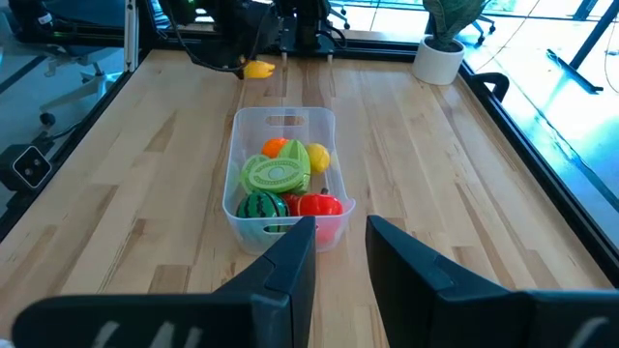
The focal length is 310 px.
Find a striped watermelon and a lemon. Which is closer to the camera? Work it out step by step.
Striped watermelon: at (260, 207), depth ≈ 34.5 cm
Lemon: at (317, 158), depth ≈ 40.8 cm
Compare the depths: 34.5 < 40.8
Closer: striped watermelon
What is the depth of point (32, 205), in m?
0.38
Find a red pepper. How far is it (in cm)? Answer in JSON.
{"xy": [315, 207], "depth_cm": 35.0}
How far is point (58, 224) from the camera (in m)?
0.36
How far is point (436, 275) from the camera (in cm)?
6.4
